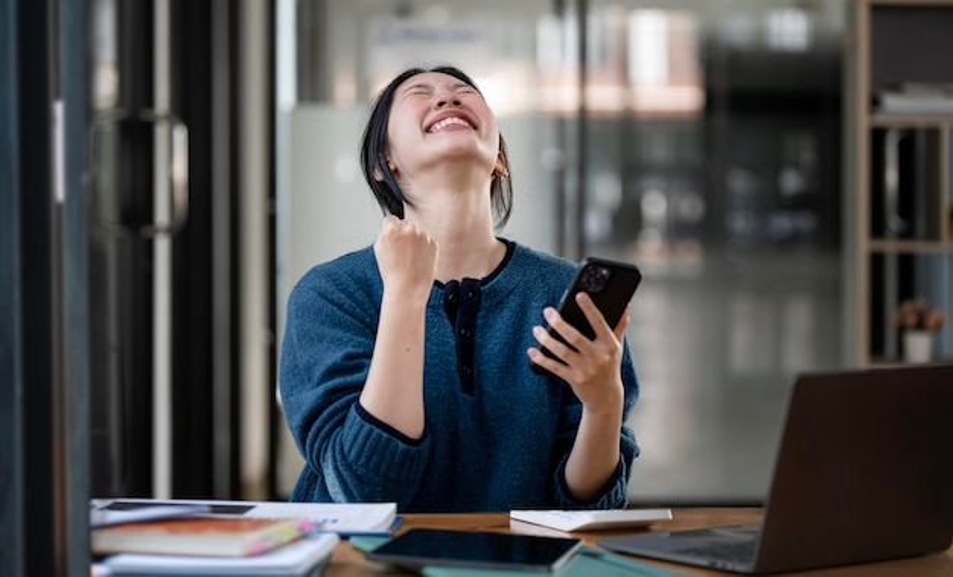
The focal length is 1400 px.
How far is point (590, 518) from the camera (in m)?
1.62
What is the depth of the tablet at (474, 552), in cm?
138.1
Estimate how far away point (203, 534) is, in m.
1.26
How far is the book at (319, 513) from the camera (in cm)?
156.1
